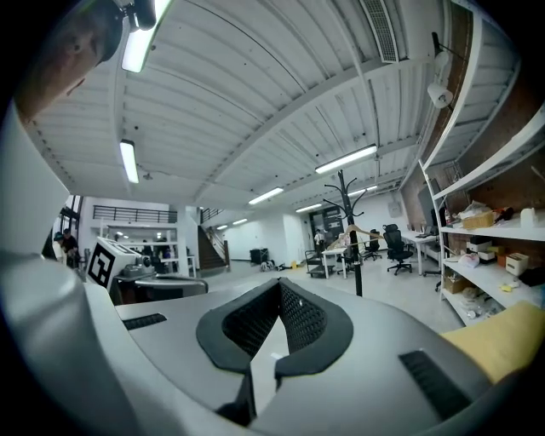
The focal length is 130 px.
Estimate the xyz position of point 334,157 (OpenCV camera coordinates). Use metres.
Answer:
(1.296, -1.382, 2.669)

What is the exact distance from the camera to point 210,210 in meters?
6.003

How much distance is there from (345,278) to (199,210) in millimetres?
6895

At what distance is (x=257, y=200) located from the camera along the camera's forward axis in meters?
3.556

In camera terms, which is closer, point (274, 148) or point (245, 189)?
point (274, 148)

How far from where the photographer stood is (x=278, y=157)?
2546 millimetres

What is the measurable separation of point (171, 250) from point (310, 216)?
565.5 cm

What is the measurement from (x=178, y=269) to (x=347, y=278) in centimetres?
460.0

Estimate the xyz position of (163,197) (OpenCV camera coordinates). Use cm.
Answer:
(-341.3, -62.0, 307.8)

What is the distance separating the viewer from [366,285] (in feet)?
7.450

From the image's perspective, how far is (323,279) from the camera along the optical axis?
3261 millimetres

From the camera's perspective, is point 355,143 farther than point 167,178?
No

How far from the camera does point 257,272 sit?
525.1cm

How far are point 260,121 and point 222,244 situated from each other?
572.9 cm

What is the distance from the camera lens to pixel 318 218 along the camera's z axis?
5.921 m

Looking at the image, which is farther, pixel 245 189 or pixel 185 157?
pixel 245 189

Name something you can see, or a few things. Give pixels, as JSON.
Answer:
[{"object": "coat rack", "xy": [350, 234]}]

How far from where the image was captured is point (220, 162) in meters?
2.383
